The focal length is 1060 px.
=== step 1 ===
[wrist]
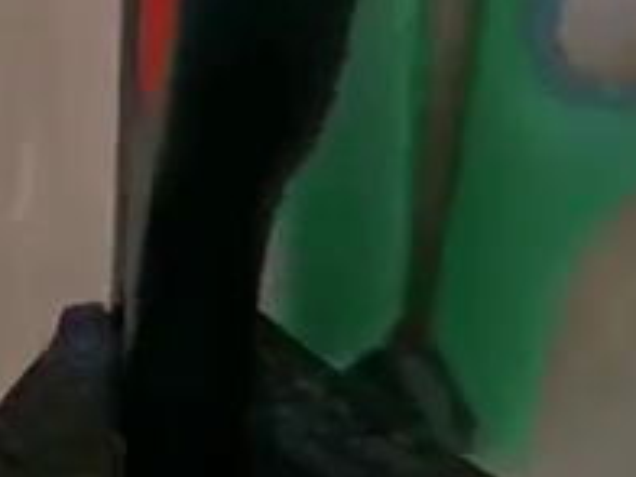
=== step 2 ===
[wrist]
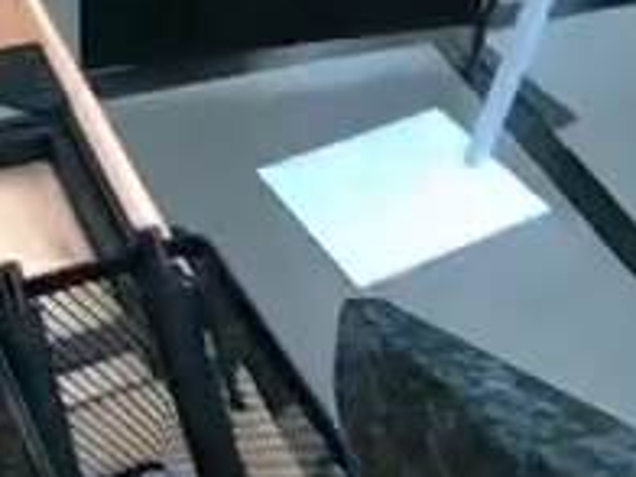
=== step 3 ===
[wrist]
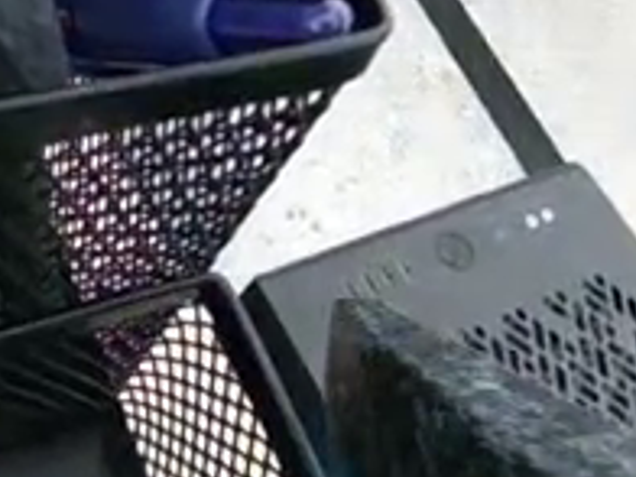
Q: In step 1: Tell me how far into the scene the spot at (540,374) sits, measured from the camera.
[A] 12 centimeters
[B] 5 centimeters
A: [A]
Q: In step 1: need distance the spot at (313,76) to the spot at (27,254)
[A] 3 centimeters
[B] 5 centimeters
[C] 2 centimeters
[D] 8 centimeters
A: [D]
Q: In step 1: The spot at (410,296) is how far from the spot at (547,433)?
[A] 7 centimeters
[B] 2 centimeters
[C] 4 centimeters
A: [B]
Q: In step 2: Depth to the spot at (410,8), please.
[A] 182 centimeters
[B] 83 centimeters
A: [A]
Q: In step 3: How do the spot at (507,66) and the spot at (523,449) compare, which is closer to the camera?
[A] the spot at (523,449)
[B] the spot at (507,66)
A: [A]
